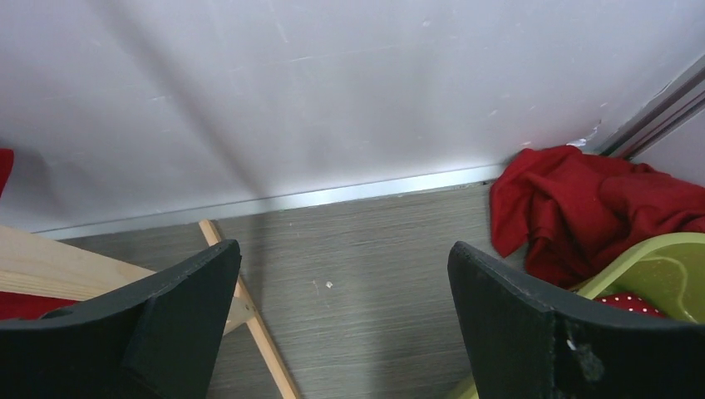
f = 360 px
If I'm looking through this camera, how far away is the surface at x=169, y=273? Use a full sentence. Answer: The distance between the lens and the surface at x=169, y=273 is 10.4 cm.
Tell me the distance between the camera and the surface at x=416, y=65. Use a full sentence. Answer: The camera sees the surface at x=416, y=65 at a depth of 30.2 cm.
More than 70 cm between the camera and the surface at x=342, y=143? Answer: No.
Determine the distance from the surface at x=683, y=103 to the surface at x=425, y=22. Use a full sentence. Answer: Taking depth into account, the surface at x=683, y=103 and the surface at x=425, y=22 are 31.0 cm apart.
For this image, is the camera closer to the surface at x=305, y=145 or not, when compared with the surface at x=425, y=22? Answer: No.
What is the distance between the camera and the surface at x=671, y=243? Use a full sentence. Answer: In camera coordinates, the surface at x=671, y=243 has a depth of 27.2 cm.
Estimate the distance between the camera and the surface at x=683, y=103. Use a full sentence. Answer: Measured from the camera, the surface at x=683, y=103 is 36.8 cm away.
